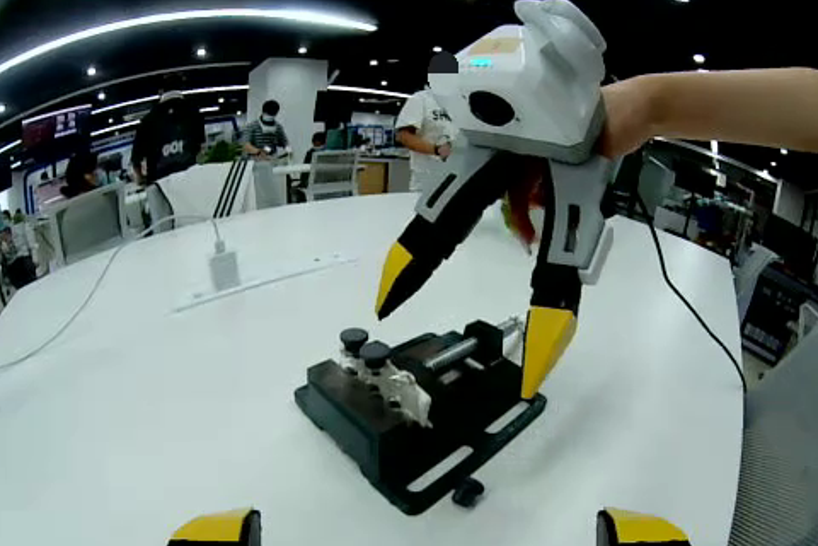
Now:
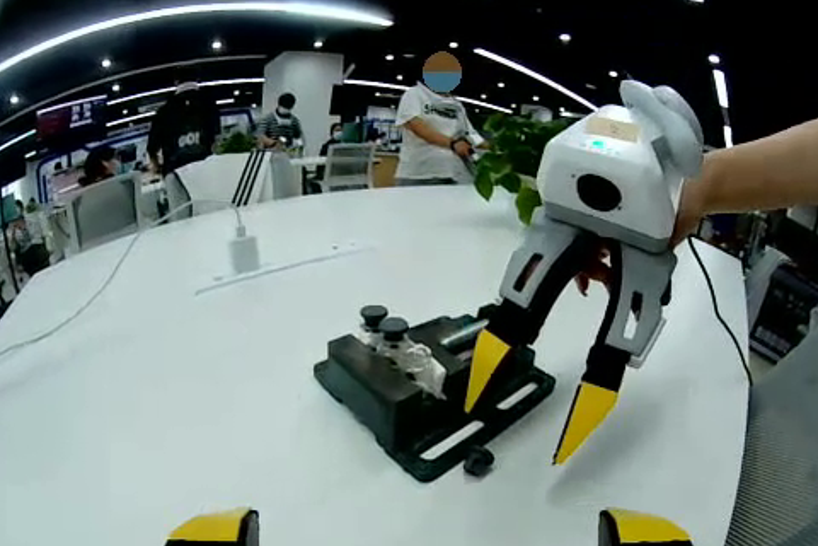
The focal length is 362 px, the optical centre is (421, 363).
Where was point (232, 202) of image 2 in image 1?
[214, 213]
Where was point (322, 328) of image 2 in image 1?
[304, 348]
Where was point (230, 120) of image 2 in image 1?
[215, 128]
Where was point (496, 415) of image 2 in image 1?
[485, 439]
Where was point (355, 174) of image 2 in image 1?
[340, 181]
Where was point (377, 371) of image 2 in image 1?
[359, 401]
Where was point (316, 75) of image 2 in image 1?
[300, 82]
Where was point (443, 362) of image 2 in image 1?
[428, 389]
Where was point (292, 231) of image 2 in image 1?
[274, 243]
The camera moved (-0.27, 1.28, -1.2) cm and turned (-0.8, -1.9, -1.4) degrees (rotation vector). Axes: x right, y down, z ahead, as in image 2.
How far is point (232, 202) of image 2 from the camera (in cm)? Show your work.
Match in image 1: (214, 213)
Lens distortion: too large to triangulate
Estimated depth ~ 95.6 cm
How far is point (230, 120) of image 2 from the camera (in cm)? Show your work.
Match in image 1: (215, 128)
Lens distortion: too large to triangulate
Estimated depth ~ 425.7 cm
